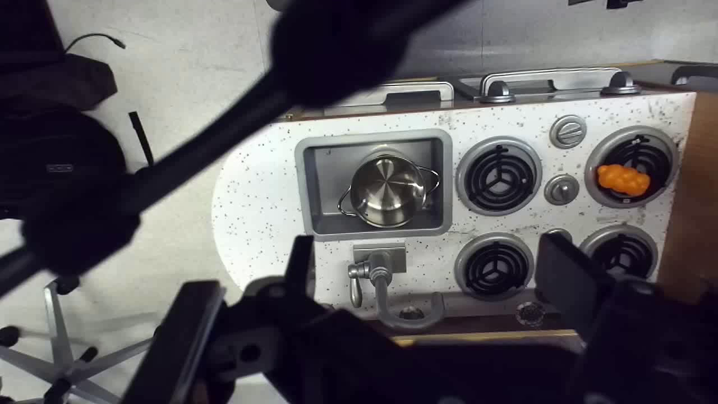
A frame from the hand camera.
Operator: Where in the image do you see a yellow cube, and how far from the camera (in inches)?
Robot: I can't see the yellow cube here.
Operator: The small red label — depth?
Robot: I can't answer that: there isn't a small red label in the photo.
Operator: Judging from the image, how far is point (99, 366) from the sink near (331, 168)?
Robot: They're about 53.2 inches apart.
